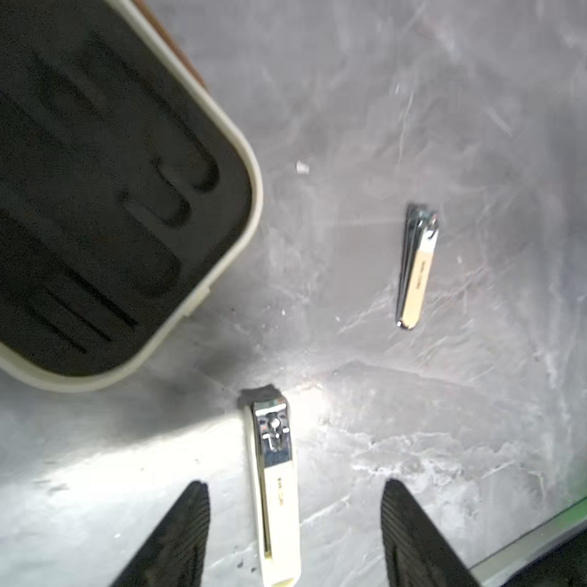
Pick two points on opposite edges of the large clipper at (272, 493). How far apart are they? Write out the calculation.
Physical span ≈ 1.9 cm
Opposite edges: (254, 495), (297, 492)
Span in pixels = √((297 - 254)² + (495 - 492)²) = 43 px
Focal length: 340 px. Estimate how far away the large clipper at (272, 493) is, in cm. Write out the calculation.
Depth = focal length · physical span / span in pixels = 340 · 1.9 / 43 = 15.0 cm
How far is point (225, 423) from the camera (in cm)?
14.6
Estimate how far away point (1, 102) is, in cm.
10.2
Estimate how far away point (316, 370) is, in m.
0.160
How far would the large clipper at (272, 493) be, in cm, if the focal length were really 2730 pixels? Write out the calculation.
Depth = focal length · physical span / span in pixels = 2730 · 1.9 / 43 = 120.6 cm
